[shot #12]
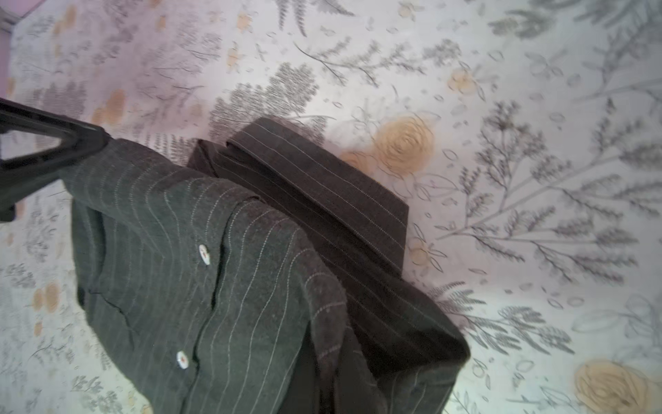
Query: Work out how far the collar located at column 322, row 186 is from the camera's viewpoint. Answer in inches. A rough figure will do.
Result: The distance from the camera to the collar located at column 322, row 186 is 6 inches.
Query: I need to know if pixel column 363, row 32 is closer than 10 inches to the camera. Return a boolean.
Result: True
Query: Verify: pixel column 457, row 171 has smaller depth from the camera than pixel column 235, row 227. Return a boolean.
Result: False
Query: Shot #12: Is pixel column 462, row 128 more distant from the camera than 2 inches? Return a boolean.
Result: True
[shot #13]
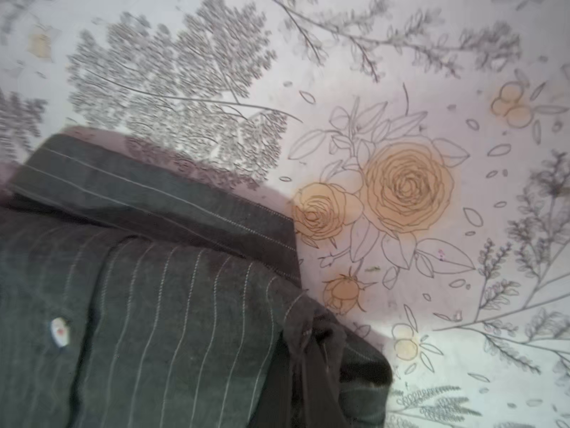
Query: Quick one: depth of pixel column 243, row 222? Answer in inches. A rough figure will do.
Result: The depth of pixel column 243, row 222 is 5 inches.
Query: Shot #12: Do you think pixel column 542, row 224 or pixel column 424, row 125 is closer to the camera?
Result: For pixel column 542, row 224 versus pixel column 424, row 125, closer to the camera is pixel column 542, row 224.
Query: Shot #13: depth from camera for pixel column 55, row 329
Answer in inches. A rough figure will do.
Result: From the lens, pixel column 55, row 329 is about 4 inches away.
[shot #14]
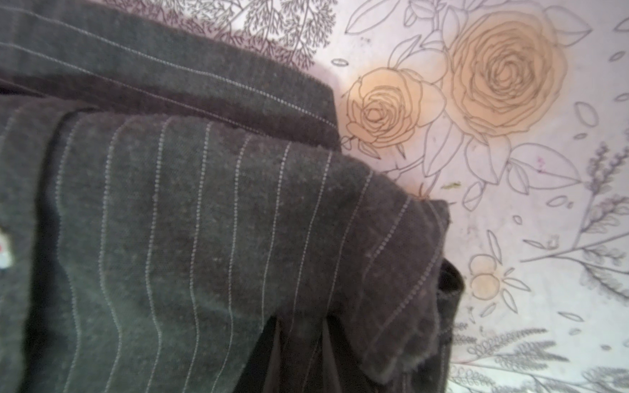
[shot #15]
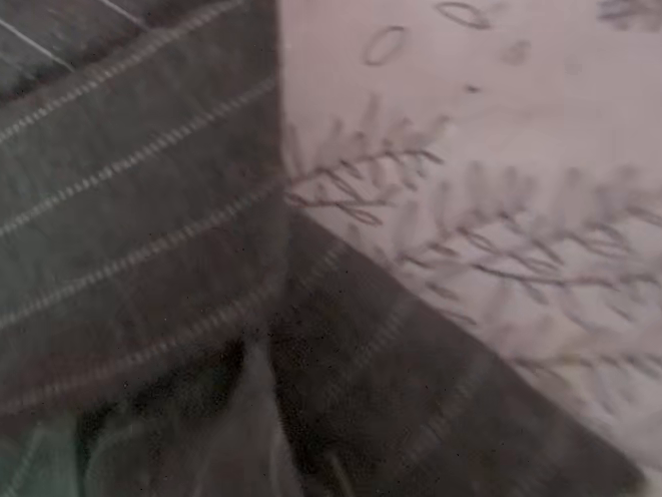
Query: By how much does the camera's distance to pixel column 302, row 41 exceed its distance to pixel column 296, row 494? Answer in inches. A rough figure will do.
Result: The additional distance from the camera to pixel column 302, row 41, beyond pixel column 296, row 494, is 1 inch.
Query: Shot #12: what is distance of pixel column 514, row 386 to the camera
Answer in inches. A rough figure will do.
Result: The estimated depth of pixel column 514, row 386 from the camera is 5 inches.
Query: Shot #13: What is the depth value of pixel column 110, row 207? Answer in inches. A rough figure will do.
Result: Pixel column 110, row 207 has a depth from the camera of 5 inches.
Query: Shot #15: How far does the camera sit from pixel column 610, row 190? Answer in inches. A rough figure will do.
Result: Seen from the camera, pixel column 610, row 190 lies at a depth of 4 inches.
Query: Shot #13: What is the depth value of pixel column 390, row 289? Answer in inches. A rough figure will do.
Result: The range from the camera to pixel column 390, row 289 is 4 inches.
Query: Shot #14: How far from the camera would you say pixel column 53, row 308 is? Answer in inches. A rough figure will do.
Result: The distance between the camera and pixel column 53, row 308 comes out to 3 inches.
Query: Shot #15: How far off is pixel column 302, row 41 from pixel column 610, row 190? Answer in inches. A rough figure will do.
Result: Taking depth into account, pixel column 610, row 190 and pixel column 302, row 41 are 2 inches apart.
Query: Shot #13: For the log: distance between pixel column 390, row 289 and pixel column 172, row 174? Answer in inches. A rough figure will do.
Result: The real-world distance between pixel column 390, row 289 and pixel column 172, row 174 is approximately 5 inches.
